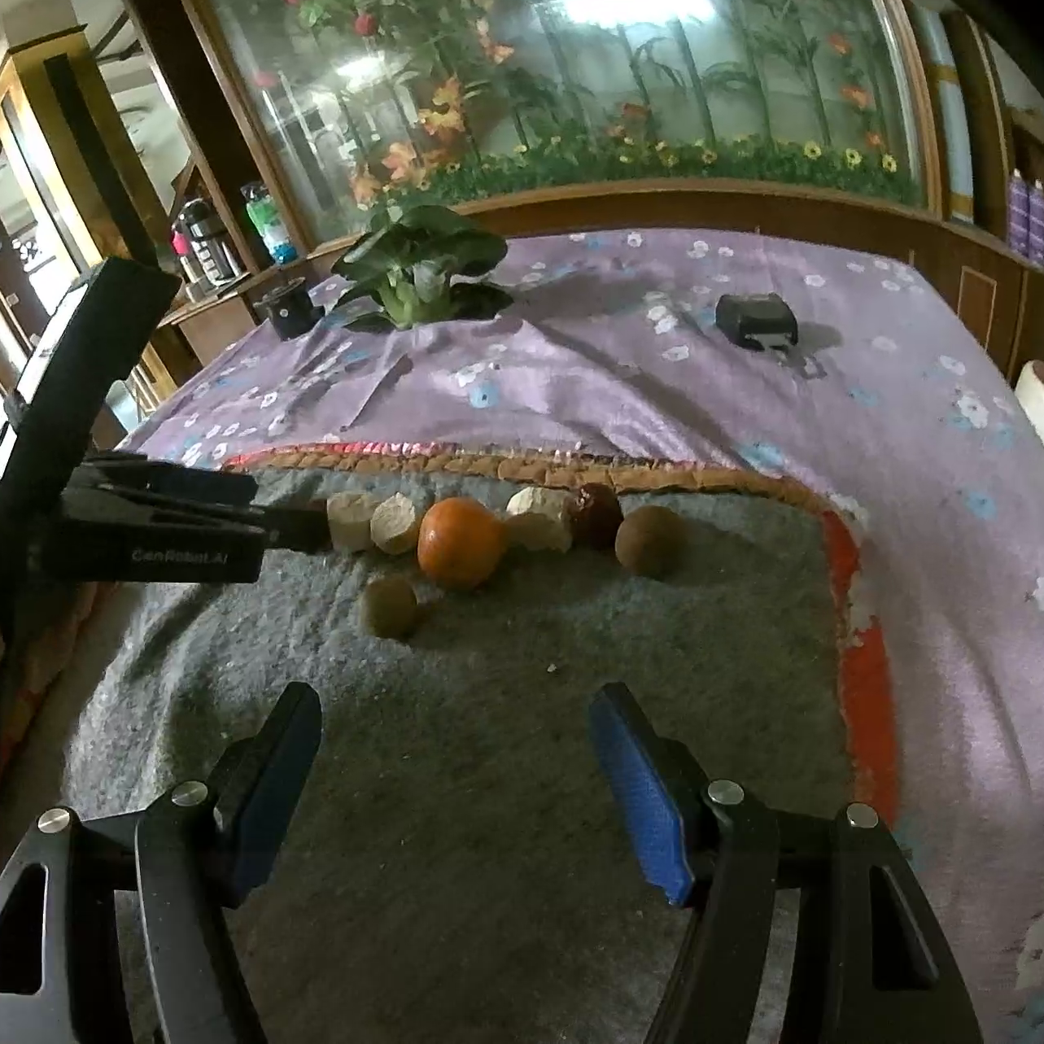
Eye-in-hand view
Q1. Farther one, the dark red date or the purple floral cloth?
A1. The purple floral cloth.

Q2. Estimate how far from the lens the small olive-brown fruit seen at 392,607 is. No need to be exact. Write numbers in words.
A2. Eighteen centimetres.

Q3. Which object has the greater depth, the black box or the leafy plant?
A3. The leafy plant.

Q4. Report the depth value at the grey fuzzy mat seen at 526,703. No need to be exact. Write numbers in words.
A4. Sixteen centimetres.

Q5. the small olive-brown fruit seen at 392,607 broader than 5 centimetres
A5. No.

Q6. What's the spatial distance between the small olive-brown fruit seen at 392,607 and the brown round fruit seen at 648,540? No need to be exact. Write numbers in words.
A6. Nine centimetres.

